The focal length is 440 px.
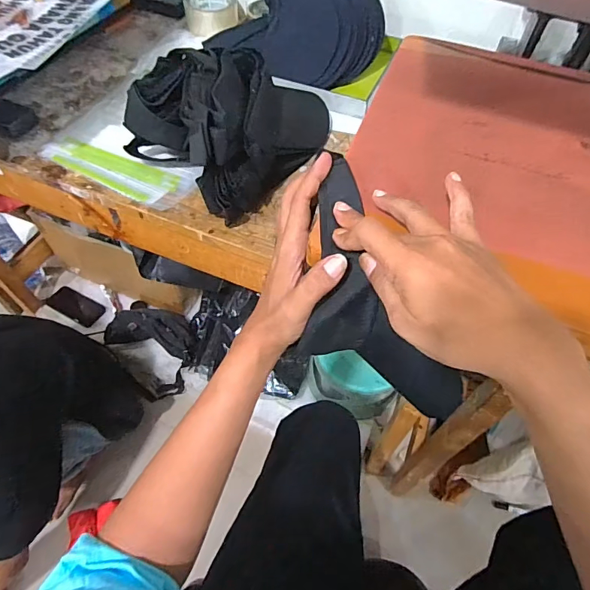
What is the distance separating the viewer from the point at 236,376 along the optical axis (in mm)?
401

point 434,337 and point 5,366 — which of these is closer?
point 434,337

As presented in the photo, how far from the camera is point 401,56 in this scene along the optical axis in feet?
1.716

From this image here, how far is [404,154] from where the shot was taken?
0.425 metres

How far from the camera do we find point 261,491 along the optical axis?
0.638 m

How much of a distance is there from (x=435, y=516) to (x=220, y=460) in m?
0.868

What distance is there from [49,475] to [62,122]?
61.9cm

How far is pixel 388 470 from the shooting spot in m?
1.116

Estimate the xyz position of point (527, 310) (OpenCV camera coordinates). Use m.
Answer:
(0.150, 0.010, 0.282)

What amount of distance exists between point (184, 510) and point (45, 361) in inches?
23.80

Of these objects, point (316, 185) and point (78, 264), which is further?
point (78, 264)

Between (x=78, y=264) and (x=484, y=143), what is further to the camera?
(x=78, y=264)

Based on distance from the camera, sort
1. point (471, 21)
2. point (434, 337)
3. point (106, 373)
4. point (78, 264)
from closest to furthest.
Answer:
point (434, 337) → point (471, 21) → point (106, 373) → point (78, 264)

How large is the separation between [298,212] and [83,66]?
62.2cm

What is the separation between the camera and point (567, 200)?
410 mm

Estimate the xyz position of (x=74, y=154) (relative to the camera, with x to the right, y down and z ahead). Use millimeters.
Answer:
(-322, -205, 638)

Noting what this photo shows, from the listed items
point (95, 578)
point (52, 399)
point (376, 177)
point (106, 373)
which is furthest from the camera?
point (106, 373)

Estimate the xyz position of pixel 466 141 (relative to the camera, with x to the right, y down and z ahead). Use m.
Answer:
(0.174, -0.156, 0.443)

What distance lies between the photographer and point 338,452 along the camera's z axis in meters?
0.647

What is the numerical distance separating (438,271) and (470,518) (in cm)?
99.2

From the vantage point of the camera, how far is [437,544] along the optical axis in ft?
3.359

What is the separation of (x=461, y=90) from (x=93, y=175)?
0.494 m

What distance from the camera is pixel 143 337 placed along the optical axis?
1.188 meters
